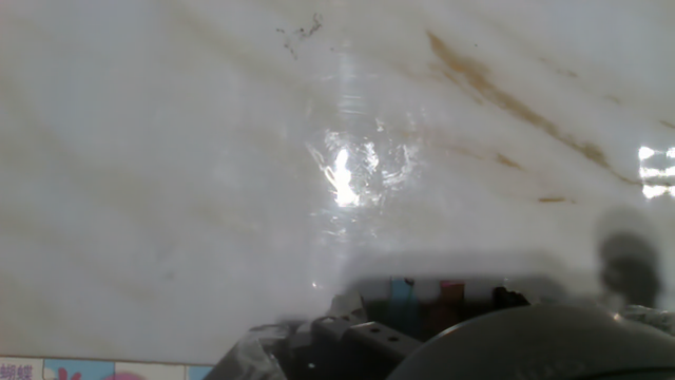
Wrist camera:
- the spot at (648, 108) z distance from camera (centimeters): 21.0
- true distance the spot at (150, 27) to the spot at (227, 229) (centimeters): 9.9
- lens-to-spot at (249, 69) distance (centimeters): 21.7
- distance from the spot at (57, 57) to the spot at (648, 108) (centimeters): 26.6
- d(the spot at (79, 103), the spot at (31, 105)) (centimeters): 2.3
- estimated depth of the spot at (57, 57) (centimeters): 22.0
